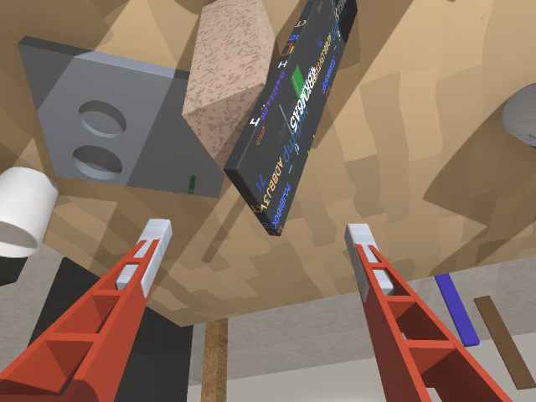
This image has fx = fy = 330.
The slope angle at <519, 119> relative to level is 90°.
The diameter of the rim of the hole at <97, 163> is 0.05 m.
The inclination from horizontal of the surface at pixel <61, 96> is 0°.
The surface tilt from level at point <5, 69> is 0°.
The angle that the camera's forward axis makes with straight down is 49°.
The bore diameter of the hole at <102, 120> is 0.04 m.
